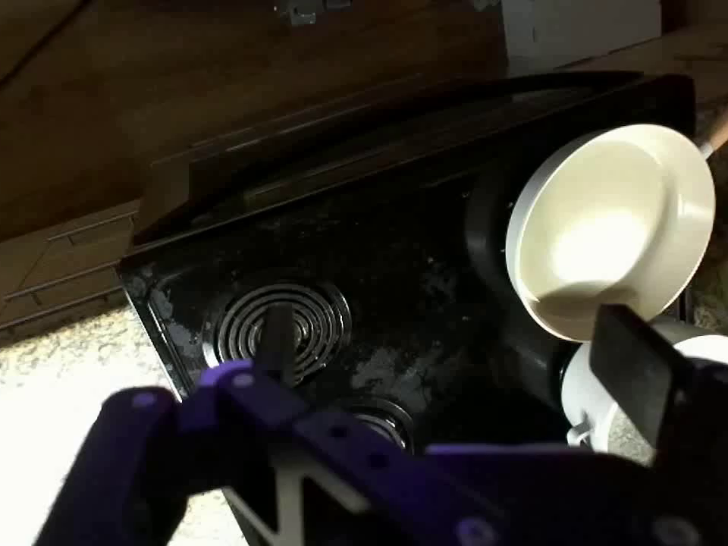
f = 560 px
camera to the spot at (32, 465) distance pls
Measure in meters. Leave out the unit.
0.730

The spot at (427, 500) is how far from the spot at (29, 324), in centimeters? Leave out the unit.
77.8

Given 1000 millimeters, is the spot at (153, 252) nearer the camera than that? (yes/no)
Yes.

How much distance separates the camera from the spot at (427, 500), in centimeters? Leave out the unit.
7.5

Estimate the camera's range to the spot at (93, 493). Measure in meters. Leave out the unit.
0.083

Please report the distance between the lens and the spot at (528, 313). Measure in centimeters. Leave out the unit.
81.9

